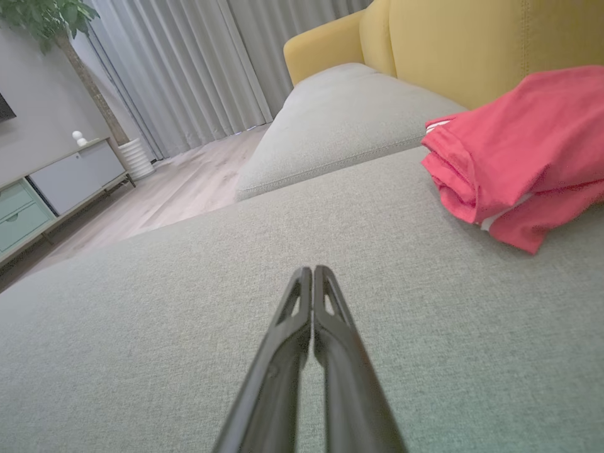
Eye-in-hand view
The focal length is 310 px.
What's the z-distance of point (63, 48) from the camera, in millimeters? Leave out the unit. 2803
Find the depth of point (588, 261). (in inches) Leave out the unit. 7.1
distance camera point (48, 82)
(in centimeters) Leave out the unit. 280.0
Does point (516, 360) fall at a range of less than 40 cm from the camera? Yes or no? Yes.
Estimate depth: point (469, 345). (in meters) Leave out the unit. 0.163
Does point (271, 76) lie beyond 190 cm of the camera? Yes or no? Yes.
